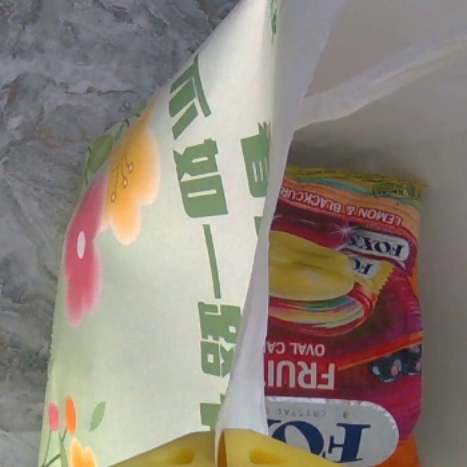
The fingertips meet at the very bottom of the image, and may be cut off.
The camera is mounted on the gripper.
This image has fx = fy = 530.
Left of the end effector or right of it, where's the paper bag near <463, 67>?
Going by the photo, right.
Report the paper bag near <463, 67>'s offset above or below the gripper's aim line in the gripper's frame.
You'd move 5.6 cm up.
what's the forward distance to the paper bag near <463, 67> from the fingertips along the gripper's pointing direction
Roughly 11.8 cm ahead of the tips.
